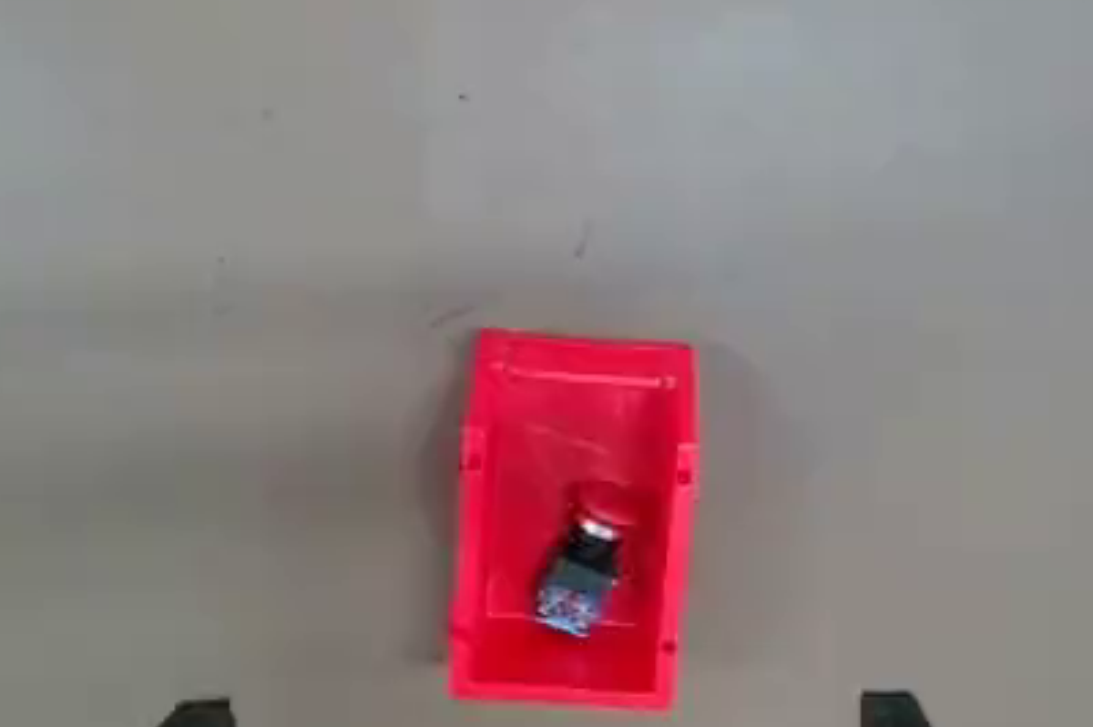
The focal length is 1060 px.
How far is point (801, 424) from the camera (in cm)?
58.6
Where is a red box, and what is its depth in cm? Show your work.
Position in the image: (566, 411)
Edge pixels: (564, 701), (587, 341)
Apparent span = √((587 - 564)² + (701 - 341)²) = 361 px
Physical span ≈ 18.4 cm
Depth = focal length × physical span / apparent span = 1060 × 18.4 / 361 = 54.0 cm
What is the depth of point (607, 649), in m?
0.56
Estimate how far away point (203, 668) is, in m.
0.60
